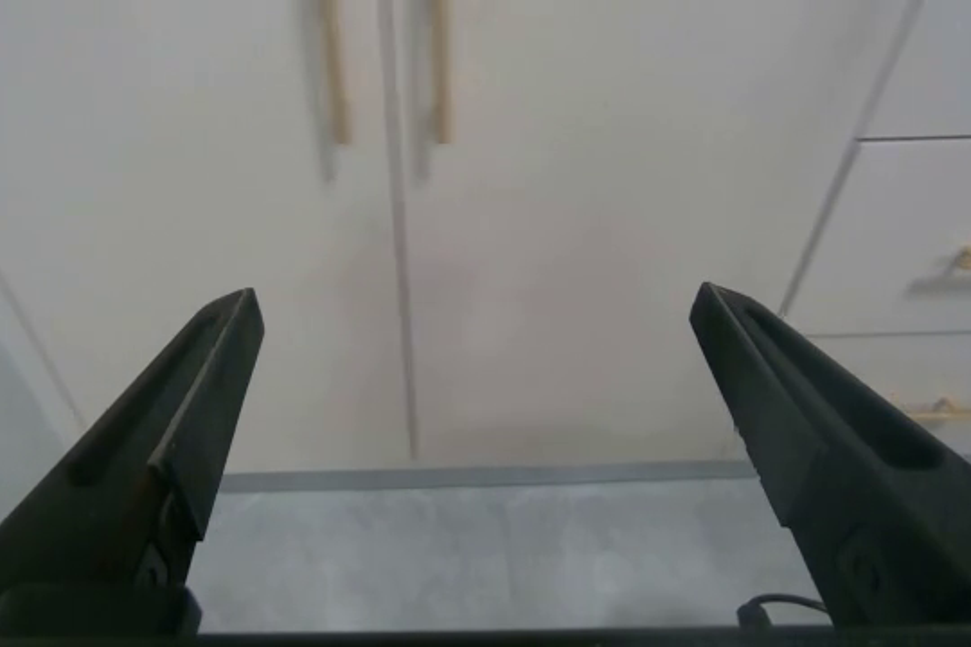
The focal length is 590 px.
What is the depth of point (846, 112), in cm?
49.9
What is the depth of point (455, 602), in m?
0.748
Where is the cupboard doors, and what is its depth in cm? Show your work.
Position in the image: (585, 234)
Edges: (409, 231), (808, 231)
Apparent span = 808 - 409 = 399 px
Physical span: about 39.4 cm
Depth = focal length * physical span / apparent span = 590 * 39.4 / 399 = 58.3 cm
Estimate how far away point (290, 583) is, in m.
0.771
